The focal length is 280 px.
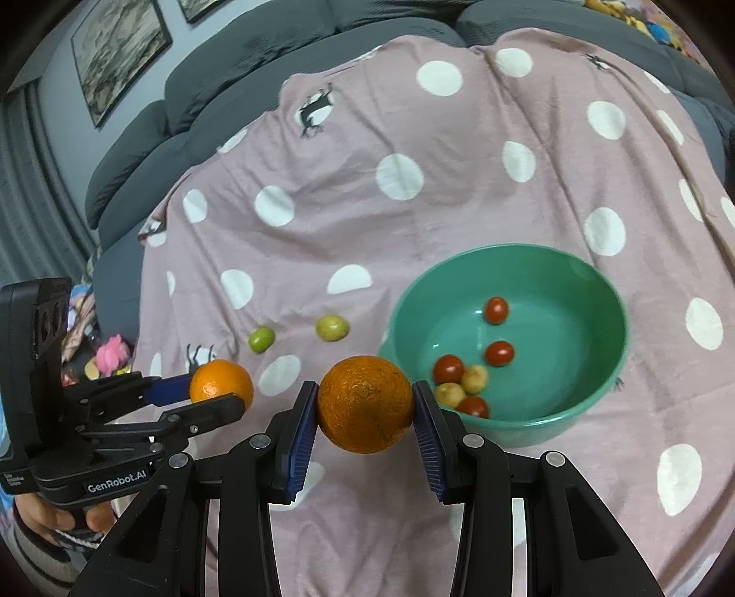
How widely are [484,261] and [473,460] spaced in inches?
9.92

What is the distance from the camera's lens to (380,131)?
0.341 m

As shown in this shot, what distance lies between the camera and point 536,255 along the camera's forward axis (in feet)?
0.820

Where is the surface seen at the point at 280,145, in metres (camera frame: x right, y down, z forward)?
(-0.136, -0.269, 0.378)

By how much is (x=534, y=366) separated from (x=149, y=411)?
60.0 cm

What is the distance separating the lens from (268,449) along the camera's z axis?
0.241ft

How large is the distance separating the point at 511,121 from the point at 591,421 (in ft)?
1.420

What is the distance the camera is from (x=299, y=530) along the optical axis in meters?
0.183

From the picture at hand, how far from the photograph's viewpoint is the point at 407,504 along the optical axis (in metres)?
0.178

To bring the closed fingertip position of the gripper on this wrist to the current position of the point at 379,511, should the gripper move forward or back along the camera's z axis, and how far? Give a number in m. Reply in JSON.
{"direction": "forward", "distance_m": 0.044}

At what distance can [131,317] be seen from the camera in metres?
0.584

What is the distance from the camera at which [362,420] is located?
10.0cm

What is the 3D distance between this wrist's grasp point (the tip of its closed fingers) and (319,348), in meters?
0.259

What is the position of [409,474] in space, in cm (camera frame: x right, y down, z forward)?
(3.4, 12.6, 19.4)

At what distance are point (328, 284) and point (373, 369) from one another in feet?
1.130

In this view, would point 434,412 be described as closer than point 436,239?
Yes

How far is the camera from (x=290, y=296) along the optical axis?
43.5cm

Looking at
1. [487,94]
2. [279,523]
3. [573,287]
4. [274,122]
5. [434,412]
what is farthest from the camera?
[274,122]

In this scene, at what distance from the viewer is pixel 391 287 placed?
369 millimetres

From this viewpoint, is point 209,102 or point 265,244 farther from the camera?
point 209,102

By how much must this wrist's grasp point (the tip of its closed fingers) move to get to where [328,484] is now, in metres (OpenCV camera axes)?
(-0.031, 0.099, 0.066)

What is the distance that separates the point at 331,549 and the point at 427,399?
172mm

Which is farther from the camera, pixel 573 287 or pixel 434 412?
pixel 573 287

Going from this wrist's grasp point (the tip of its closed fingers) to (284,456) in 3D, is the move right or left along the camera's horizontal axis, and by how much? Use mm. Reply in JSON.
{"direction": "left", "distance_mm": 25}

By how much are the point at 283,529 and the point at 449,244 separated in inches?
16.37

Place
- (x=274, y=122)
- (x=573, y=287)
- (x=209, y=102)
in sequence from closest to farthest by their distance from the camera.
(x=573, y=287), (x=274, y=122), (x=209, y=102)

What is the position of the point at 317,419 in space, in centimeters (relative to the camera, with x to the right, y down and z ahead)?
(-2.0, 4.3, 10.9)
